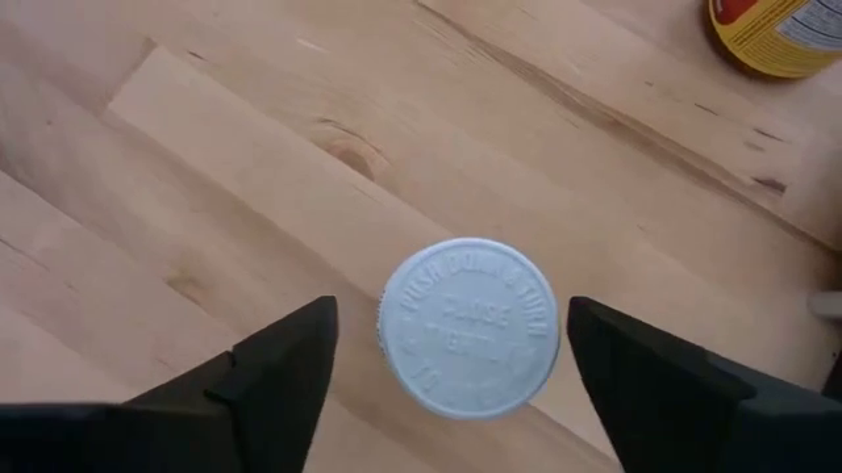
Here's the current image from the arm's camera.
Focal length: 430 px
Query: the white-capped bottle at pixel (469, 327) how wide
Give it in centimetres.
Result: 4.2 cm
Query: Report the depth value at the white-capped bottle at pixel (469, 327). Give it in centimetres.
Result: 10.0 cm
